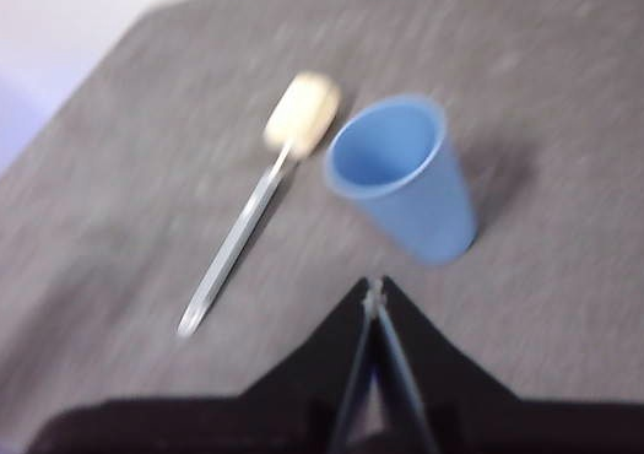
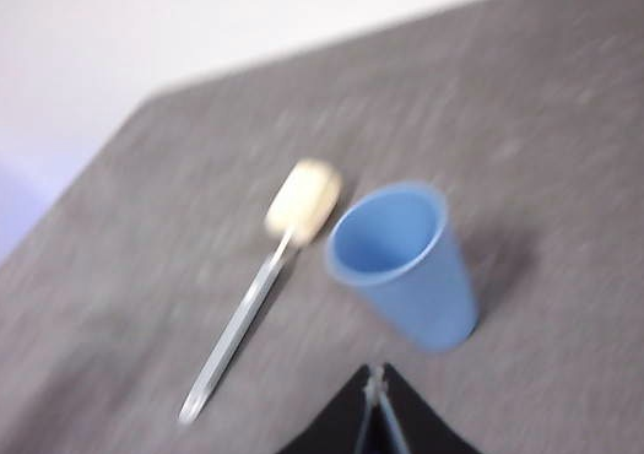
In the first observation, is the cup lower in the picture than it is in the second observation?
no

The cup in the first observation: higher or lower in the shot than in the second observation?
higher

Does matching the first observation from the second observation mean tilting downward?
yes

